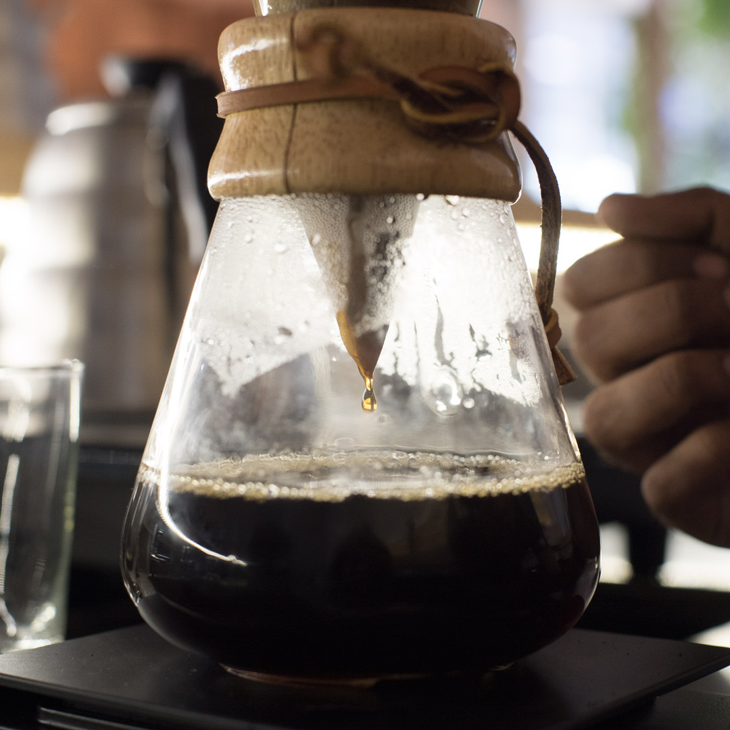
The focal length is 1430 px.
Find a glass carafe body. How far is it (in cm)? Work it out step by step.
Position in the image: (353, 480)
Edge pixels: (353, 676), (371, 199)
Size in pixels = sqrt((371 - 353)^2 + (676 - 199)^2) = 477 px
True size ≈ 13.2 cm
Distance = focal length * true size / size in pixels = 1430 * 13.2 / 477 = 39.6 cm
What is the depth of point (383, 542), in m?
0.36
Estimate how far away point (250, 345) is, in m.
0.40
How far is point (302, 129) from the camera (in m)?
0.38
